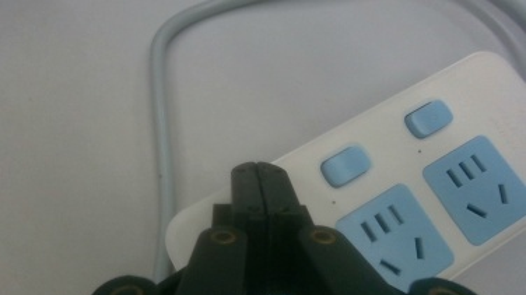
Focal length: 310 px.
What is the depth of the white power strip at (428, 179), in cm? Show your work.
Real span ≈ 7.1 cm
Edges: (386, 100), (475, 265)
Apparent span = √((475 - 386)² + (265 - 100)²) = 187 px
Distance = focal length × real span / apparent span = 310 × 7.1 / 187 = 11.8 cm
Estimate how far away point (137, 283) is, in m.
0.060
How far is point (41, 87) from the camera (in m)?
0.153
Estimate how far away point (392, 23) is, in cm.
17.3
